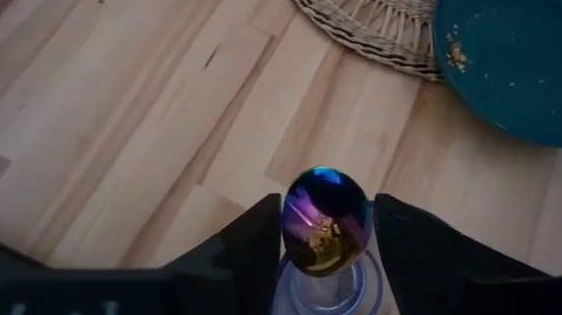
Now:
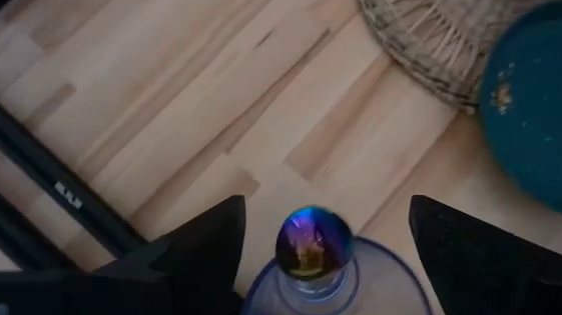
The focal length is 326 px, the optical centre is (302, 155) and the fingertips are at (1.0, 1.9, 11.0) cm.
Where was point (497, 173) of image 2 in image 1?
[478, 130]
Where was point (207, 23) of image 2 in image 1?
[148, 55]
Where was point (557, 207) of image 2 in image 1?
[553, 143]
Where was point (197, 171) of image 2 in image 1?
[174, 209]
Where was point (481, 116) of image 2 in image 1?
[445, 78]
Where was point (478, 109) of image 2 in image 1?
[439, 73]
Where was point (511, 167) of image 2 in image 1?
[490, 118]
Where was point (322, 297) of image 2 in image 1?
[342, 312]
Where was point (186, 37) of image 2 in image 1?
[129, 74]
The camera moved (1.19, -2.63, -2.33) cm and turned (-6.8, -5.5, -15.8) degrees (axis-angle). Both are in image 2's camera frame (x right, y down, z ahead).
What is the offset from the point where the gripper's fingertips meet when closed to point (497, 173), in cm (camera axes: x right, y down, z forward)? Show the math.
Same point in image 1: (478, 130)
Lens distortion: small
Without the rotation = (478, 130) rotated by (6.8, 5.5, 15.8) degrees = (528, 145)
Parallax in x = 528 - 497 = 31 px
Pixels from centre = 528 - 302 = 226 px
Depth = (focal length * move right - pixels from centre * move ahead) / parallax = (326 * 1.19 - 226 * (-2.33)) / 31 = (387.94 - (-526.58)) / 31 = 914.52 / 31 = 29.5 cm
Right of the camera: about 17.8 cm
Down from the camera: about 1.7 cm
From the fingertips = (right, down, depth) - fingertips = (17.8, 1.7, 29.5) - (1.0, 1.9, 11.0) = (16.8, -0.2, 18.5) cm
Between the fingers? no
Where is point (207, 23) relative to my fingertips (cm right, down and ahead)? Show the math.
Same point in image 1: (148, 55)
Lens distortion: small
Without the rotation = (148, 55) rotated by (6.8, 5.5, 15.8) degrees = (216, -19)
Parallax in y = -19 - 23 = -42 px
Pixels from centre = -19 - 155 = -174 px
Depth = (focal length * move down - pixels from centre * move ahead) / parallax = (326 * (-2.63) - (-174) * (-2.33)) / (-42) = (-857.38 - 405.42) / (-42) = -1262.8 / (-42) = 30.1 cm
Right of the camera: about -8.8 cm
Down from the camera: about -12.3 cm
From the fingertips = (right, down, depth) - fingertips = (-8.8, -12.3, 30.1) - (1.0, 1.9, 11.0) = (-9.8, -14.2, 19.1) cm
Between the fingers? no
